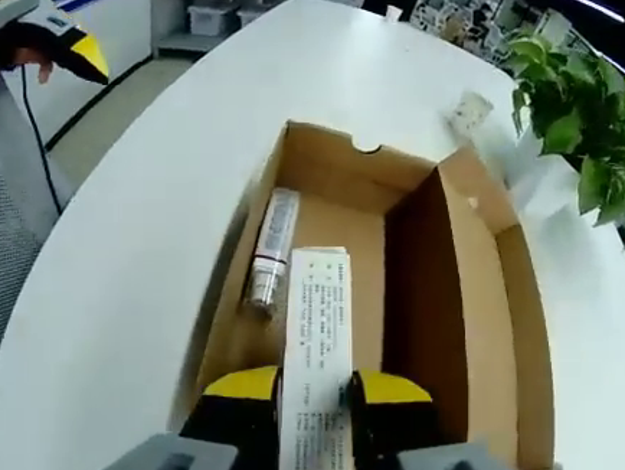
Where in the image do you see the white carton, and how far from the camera (in mm)?
[316, 359], 109 millimetres
Where in the image can you see a white tube?
[270, 247]
what is distance between point [375, 232] and point [334, 293]
I need it in mm. Reply in plain English.
Somewhere around 210 millimetres.
